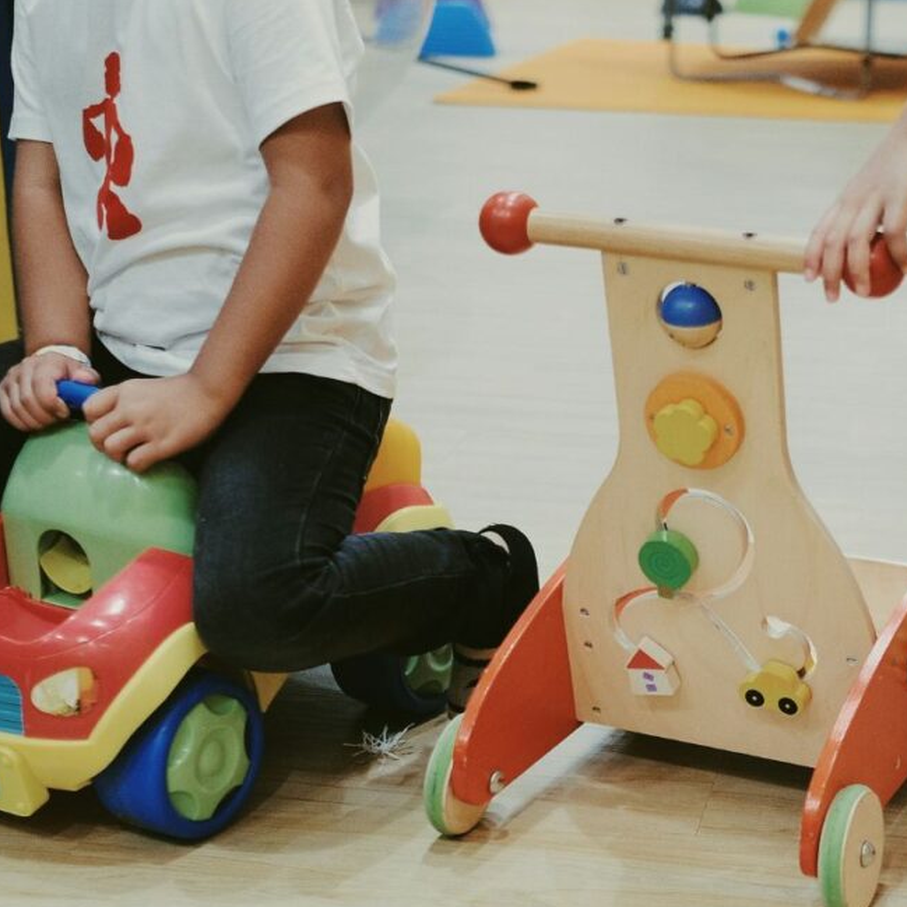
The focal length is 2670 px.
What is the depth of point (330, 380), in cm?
188.8
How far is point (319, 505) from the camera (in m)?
1.842
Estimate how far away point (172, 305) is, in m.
1.881
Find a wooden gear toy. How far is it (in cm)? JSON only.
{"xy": [727, 572], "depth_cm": 180.5}
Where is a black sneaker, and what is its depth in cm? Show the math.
Position in the image: (509, 614)
Edges: (454, 713), (527, 535)
Span in the image = √((527 − 454)² + (713 − 535)²) = 192 px
Actual span ≈ 14.4 cm
Depth = focal length × actual span / span in the image = 2670 × 14.4 / 192 = 200.2 cm
